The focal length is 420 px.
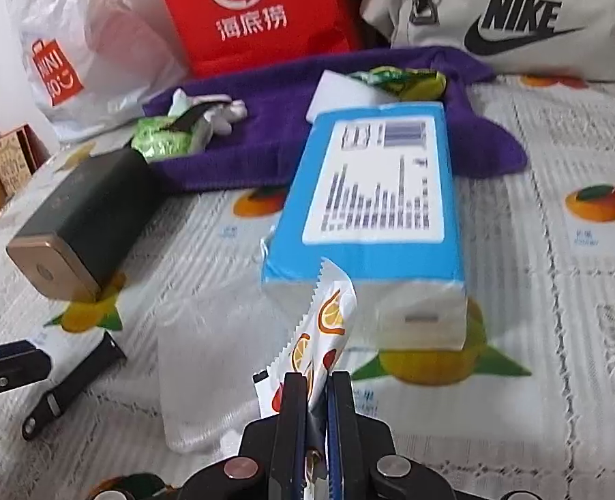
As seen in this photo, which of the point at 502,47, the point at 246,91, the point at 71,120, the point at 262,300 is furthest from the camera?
the point at 71,120

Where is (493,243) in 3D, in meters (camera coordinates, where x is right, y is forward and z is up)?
(0.113, 0.239, 0.005)

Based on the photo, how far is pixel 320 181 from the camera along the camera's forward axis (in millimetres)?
223

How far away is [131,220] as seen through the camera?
0.325 meters

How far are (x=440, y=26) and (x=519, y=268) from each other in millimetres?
319

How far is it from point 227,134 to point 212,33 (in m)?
0.188

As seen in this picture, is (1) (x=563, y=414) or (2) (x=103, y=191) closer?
(1) (x=563, y=414)

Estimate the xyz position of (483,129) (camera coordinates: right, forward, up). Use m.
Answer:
(0.131, 0.286, 0.092)

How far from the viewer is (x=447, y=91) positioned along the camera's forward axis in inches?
13.13

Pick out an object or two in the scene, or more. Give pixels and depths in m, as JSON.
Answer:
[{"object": "white fruit-print sachet", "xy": [318, 339], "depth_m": 0.116}]

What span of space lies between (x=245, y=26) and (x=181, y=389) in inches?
17.63

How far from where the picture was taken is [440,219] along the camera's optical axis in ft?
0.597

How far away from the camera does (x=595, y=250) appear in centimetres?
21.4

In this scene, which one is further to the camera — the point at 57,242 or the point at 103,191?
the point at 103,191

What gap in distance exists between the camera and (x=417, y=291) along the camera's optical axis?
16.8 cm

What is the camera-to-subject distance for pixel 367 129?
0.251 metres

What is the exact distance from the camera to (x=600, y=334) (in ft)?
0.574

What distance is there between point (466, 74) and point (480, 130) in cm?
16.0
